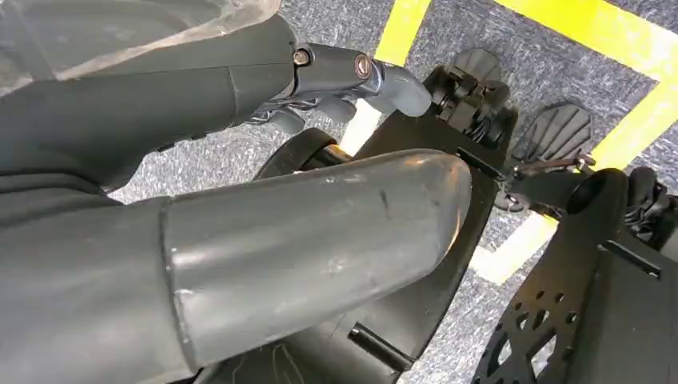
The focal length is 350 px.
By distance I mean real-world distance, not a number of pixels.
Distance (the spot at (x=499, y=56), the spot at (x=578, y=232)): 51.0 cm
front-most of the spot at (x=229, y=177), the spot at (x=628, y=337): the spot at (x=628, y=337)
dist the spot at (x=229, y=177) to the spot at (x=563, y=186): 105.2 cm
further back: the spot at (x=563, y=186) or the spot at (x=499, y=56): the spot at (x=499, y=56)
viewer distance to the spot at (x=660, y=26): 59.9 cm
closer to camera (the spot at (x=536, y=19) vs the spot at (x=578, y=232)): the spot at (x=578, y=232)
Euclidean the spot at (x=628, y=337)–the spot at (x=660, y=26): 65.5 cm
